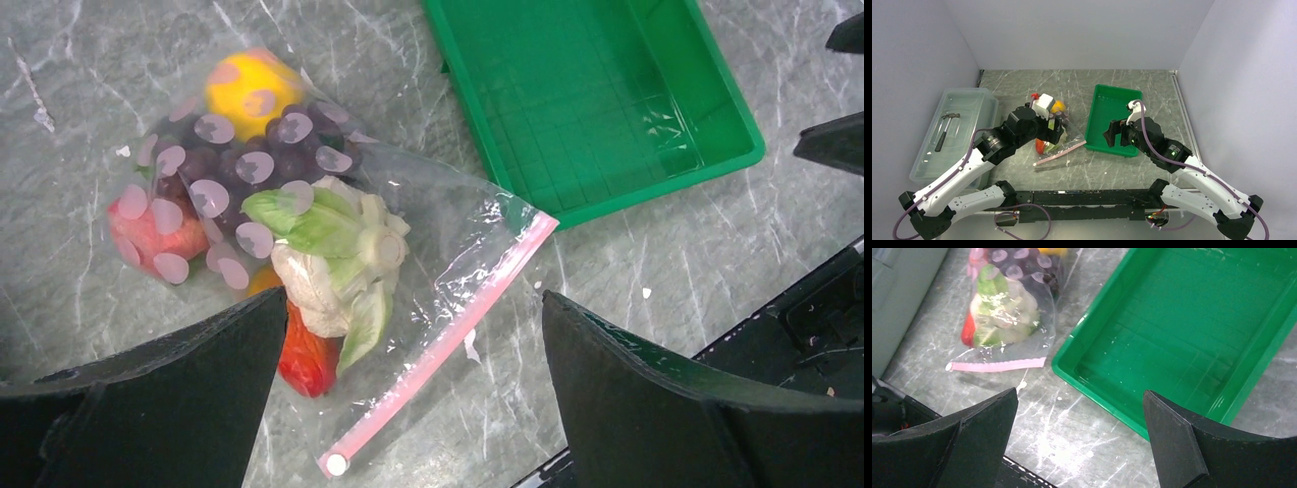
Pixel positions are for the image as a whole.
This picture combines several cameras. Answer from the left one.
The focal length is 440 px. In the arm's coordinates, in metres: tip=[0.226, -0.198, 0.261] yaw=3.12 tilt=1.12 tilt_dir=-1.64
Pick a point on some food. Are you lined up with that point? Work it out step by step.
Food: pixel (327, 234)
Going straight down, the gripper lands at: (392, 329)
Error right in the image ≈ -0.049 m
Error up in the image ≈ 0.057 m
Image right, in the arm's axes = (cos(yaw), sin(yaw)) = (cos(3.12), sin(3.12)) = (-1.000, 0.022)
Image up, in the arm's axes = (-sin(yaw), cos(yaw)) = (-0.022, -1.000)
Move = error right × image right + error up × image up = -0.049 × (-1.000, 0.022) + 0.057 × (-0.022, -1.000) = (0.048, -0.058) m
New position = tip + move = (0.226, -0.198) + (0.048, -0.058) = (0.274, -0.256) m
Length of the move = √(0.048² + (-0.058)²) = 0.075 m
Lined up (within 0.02 m)? 0.075 ≥ 0.02, so no
